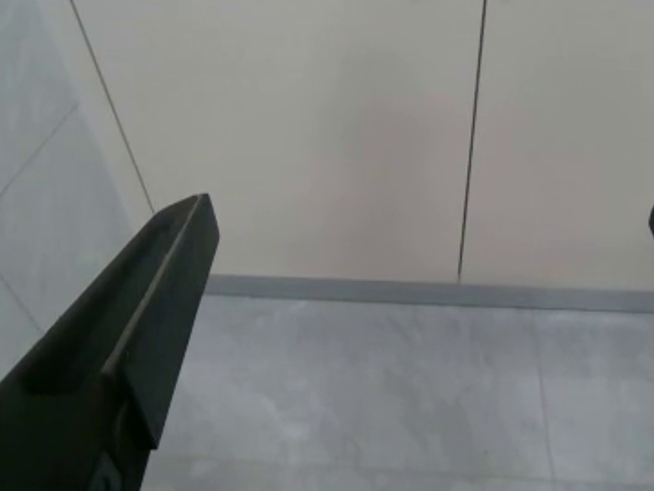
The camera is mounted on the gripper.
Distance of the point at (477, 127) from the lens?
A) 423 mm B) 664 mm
B) 664 mm
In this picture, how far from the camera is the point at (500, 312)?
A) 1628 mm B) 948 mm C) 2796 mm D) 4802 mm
B) 948 mm
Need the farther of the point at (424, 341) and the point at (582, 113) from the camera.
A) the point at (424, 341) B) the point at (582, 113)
A) the point at (424, 341)
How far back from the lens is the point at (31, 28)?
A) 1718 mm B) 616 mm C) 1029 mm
B) 616 mm
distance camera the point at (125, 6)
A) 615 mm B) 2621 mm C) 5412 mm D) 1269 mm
A) 615 mm
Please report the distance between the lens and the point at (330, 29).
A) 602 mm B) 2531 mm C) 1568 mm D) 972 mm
A) 602 mm
